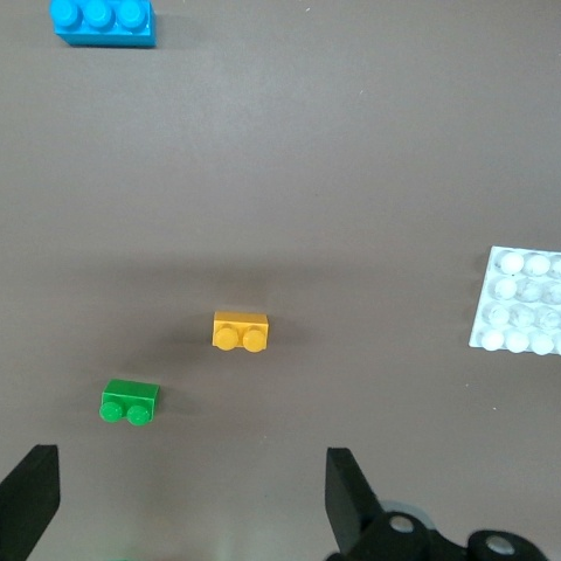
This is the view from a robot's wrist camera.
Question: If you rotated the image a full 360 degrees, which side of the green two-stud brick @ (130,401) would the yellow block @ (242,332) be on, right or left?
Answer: Right

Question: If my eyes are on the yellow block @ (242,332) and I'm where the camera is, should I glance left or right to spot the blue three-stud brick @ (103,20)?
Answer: Left

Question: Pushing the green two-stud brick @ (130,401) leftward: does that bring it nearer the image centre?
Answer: No

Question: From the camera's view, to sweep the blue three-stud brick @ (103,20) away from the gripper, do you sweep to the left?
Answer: Yes

